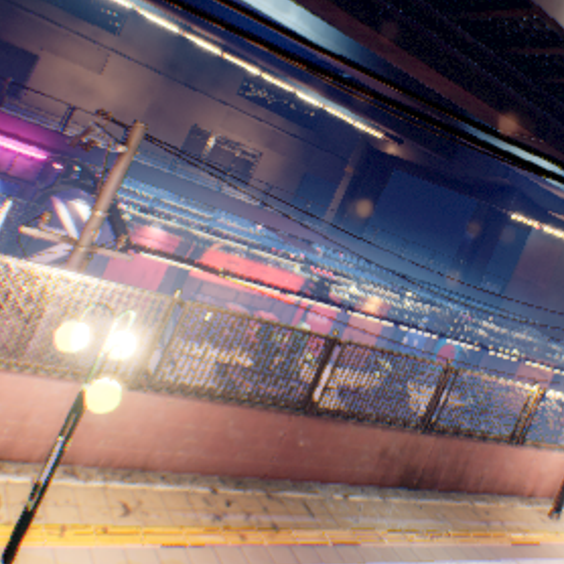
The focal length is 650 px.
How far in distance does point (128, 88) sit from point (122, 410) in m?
44.8

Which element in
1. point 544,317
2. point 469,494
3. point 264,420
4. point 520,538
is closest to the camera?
point 264,420

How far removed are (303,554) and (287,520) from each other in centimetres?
68

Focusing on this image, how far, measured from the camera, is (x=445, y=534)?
10576 mm

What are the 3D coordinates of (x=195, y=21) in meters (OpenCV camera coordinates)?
(-3.71, -11.70, 28.90)

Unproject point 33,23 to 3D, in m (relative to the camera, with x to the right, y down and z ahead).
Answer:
(-16.26, -17.75, 46.13)

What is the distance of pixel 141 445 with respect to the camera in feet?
29.9

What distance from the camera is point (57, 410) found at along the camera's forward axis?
8485mm

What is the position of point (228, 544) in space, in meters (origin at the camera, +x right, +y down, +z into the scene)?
(-0.48, 2.94, 8.46)

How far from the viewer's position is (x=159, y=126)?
169ft

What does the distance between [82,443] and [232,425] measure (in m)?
1.84

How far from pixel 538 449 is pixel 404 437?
374 centimetres

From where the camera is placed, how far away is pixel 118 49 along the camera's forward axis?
4842 cm

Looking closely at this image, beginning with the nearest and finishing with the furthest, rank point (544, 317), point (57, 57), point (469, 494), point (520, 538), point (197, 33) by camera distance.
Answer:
point (520, 538) < point (469, 494) < point (197, 33) < point (544, 317) < point (57, 57)

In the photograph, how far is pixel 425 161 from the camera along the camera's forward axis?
3963 centimetres

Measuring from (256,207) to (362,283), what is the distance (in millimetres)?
10472

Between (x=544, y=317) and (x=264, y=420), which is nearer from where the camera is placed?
(x=264, y=420)

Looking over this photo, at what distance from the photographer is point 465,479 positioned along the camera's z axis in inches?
482

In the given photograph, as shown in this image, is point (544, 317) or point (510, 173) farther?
point (544, 317)

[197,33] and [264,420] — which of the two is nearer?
[264,420]

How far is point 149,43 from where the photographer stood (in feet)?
161

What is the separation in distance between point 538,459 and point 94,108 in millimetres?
43857

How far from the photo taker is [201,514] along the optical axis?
29.1 ft
